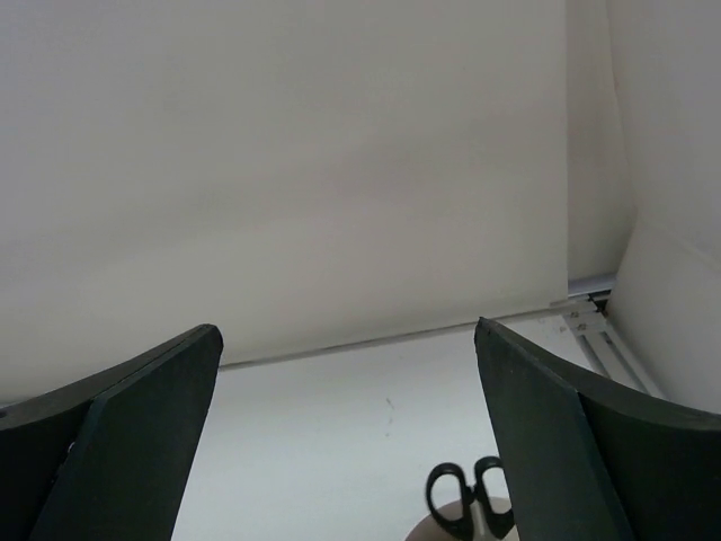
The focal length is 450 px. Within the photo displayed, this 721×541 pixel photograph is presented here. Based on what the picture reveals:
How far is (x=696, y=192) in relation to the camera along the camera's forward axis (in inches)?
17.94

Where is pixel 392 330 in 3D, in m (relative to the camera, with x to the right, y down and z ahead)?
(0.048, 0.091, 0.712)

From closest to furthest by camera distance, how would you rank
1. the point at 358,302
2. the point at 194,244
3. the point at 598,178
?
the point at 598,178 → the point at 194,244 → the point at 358,302

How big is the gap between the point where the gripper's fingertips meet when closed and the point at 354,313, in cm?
54.9

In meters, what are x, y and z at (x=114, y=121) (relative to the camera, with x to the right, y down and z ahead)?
(-0.311, -0.191, 0.551)

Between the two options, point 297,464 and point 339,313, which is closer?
point 297,464

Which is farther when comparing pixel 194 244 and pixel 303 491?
pixel 194 244

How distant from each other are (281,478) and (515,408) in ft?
1.564

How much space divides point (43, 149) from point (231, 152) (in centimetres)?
24.8

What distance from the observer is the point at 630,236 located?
633 millimetres

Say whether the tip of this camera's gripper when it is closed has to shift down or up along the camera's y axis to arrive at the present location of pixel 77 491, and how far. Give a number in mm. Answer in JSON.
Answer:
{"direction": "down", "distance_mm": 18}

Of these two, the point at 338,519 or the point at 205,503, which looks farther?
the point at 205,503

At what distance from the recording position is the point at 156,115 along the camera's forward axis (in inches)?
21.51

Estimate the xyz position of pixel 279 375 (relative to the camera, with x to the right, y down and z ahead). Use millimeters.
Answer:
(-126, 155, 676)

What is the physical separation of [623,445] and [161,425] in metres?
0.096

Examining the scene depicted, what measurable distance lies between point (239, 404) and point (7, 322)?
1.427ft

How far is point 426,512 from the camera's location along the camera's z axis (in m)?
0.444

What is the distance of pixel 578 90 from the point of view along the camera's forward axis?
1.728 ft

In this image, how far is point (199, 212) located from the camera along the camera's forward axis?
0.613 m

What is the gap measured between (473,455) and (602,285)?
1.185 ft

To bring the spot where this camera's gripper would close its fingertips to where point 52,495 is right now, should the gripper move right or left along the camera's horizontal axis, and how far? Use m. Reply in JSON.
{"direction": "left", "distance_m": 0.044}

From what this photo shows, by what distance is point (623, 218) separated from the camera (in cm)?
61.8

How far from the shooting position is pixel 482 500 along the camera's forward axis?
0.313m

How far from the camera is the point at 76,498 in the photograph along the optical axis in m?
0.075

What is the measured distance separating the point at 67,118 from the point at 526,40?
0.561 m

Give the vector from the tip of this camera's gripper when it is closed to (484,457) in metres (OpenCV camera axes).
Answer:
(0.138, 0.180, 0.333)

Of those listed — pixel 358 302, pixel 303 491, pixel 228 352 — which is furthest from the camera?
pixel 228 352
